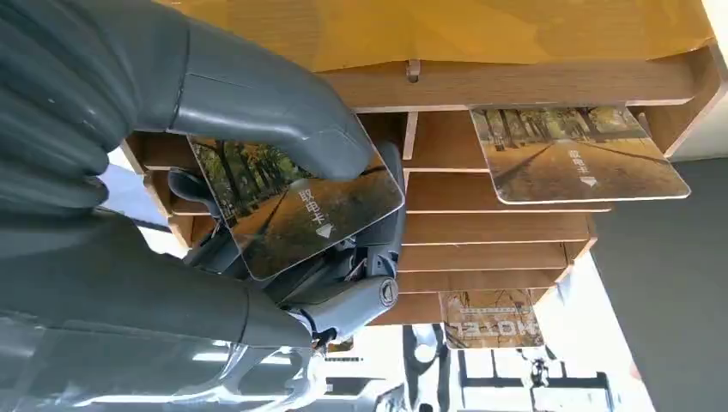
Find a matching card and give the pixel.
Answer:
(579, 154)

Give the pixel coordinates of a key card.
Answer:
[297,210]

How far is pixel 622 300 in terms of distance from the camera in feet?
0.97

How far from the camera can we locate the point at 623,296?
11.73 inches
